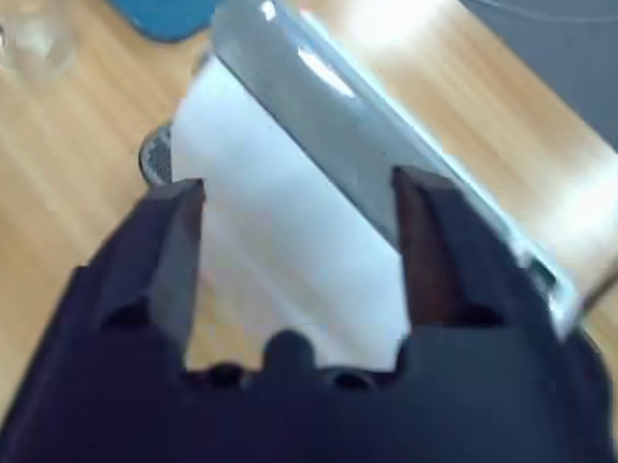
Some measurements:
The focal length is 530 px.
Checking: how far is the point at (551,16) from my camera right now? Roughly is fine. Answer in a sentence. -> The camera is separated from the point at (551,16) by 170 cm.
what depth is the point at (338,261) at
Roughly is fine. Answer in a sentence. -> Seen from the camera, the point at (338,261) lies at a depth of 24 cm.
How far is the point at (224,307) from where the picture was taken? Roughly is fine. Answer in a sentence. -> The estimated depth of the point at (224,307) from the camera is 41 cm.
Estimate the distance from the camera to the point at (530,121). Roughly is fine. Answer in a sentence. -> The range from the camera to the point at (530,121) is 55 cm.
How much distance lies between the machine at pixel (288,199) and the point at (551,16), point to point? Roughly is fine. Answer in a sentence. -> Measured point to point, the machine at pixel (288,199) and the point at (551,16) are 180 cm apart.
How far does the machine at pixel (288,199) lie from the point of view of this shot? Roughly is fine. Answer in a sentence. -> The camera sees the machine at pixel (288,199) at a depth of 24 cm.
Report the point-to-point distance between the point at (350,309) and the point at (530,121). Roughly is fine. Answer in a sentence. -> As the crow flies, the point at (350,309) to the point at (530,121) is 40 cm.
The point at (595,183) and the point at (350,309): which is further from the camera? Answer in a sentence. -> Measured from the camera, the farther of the point at (595,183) and the point at (350,309) is the point at (595,183).
